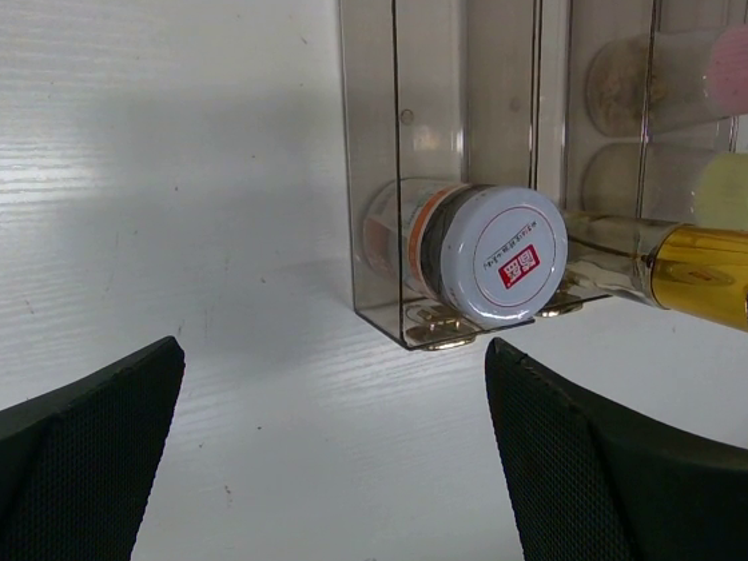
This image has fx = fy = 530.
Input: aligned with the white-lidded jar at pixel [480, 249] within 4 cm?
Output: no
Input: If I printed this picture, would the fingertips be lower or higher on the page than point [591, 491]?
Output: higher
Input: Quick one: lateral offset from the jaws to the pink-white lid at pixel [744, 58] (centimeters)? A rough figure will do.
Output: 20 cm to the right
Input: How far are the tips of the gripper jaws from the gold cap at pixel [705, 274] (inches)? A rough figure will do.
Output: 7 in
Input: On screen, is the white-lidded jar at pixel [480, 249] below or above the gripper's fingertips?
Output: above
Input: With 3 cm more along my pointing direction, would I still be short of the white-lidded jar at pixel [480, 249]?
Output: yes
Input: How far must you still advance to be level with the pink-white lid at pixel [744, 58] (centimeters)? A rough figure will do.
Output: 18 cm
